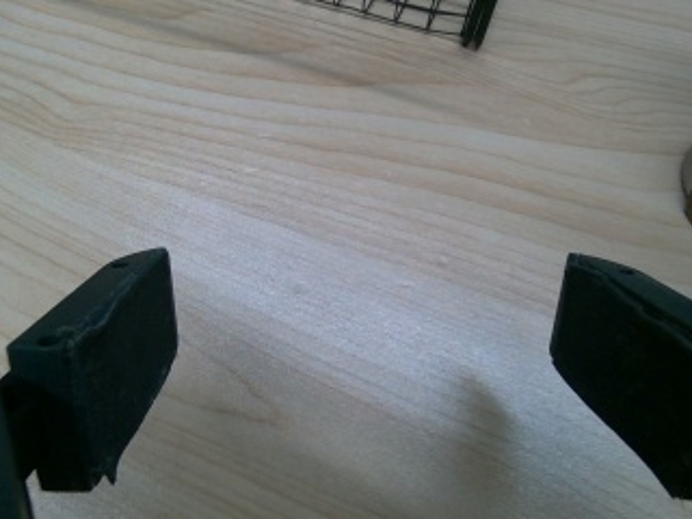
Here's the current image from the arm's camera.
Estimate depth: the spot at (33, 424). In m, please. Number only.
0.060
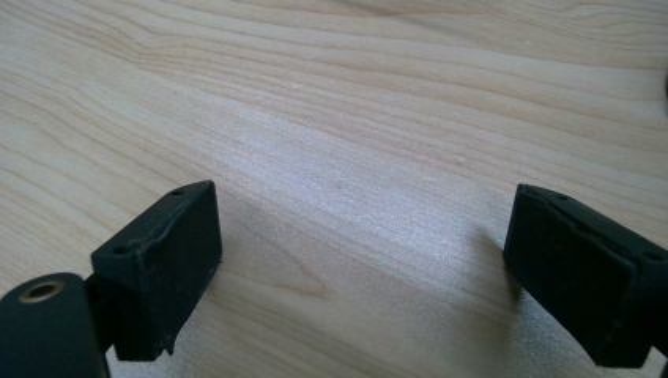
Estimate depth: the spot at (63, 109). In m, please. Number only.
0.124
